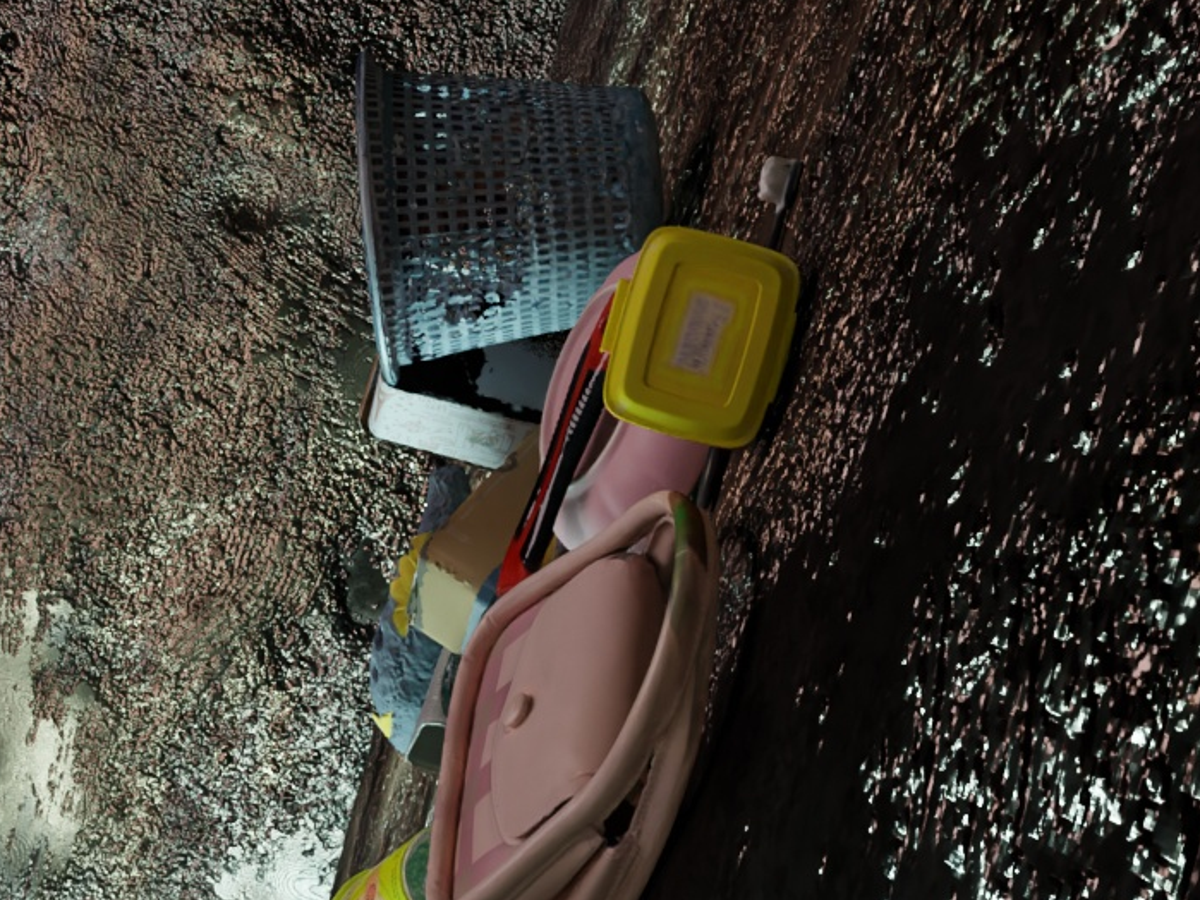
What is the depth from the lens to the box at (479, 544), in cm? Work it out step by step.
Edge pixels: (534, 436), (422, 633)
True size across the view ~ 14.8 cm
Apparent size = sqrt((534 - 422)**2 + (633 - 436)**2) = 227 px
Focal length ~ 1580 px
Distance = focal length * true size / apparent size = 1580 * 14.8 / 227 = 103.0 cm
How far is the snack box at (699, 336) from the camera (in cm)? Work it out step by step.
Edge pixels: (723, 235), (673, 438)
True size across the view ~ 9.6 cm
Apparent size = sqrt((723 - 673)**2 + (438 - 235)**2) = 209 px
Distance = focal length * true size / apparent size = 1580 * 9.6 / 209 = 72.6 cm
